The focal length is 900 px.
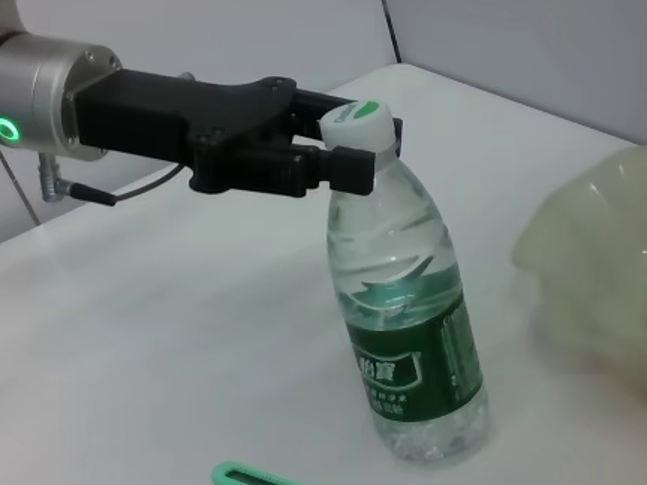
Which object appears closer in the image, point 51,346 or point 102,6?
point 51,346

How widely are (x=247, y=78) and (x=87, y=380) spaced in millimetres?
391

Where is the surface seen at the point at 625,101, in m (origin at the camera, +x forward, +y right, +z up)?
(0.661, 0.220, 0.103)

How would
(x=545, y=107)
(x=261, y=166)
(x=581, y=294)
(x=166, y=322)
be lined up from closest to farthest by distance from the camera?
(x=261, y=166)
(x=581, y=294)
(x=166, y=322)
(x=545, y=107)

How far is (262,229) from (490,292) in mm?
222

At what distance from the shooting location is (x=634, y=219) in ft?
1.760

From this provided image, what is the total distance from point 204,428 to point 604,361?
0.229m

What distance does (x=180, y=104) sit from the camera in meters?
0.413

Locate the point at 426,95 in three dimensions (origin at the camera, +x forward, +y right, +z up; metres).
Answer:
(0.858, 0.097, 0.140)

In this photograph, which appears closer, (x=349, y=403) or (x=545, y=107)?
(x=349, y=403)

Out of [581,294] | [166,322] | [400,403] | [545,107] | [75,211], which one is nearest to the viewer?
[400,403]

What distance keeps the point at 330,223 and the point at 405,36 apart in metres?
0.551

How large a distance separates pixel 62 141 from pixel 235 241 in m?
0.297

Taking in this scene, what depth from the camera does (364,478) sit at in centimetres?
45.8

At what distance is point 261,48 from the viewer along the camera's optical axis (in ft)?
2.911

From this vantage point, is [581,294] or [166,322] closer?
[581,294]

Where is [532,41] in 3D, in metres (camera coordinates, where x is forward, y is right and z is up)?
(0.725, 0.167, 0.161)

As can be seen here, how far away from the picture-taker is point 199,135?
0.393 metres

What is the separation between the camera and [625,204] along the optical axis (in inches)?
21.12

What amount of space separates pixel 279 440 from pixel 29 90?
0.738ft

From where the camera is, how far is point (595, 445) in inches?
17.10

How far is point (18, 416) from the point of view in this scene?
0.594 m

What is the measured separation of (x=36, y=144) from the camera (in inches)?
17.19
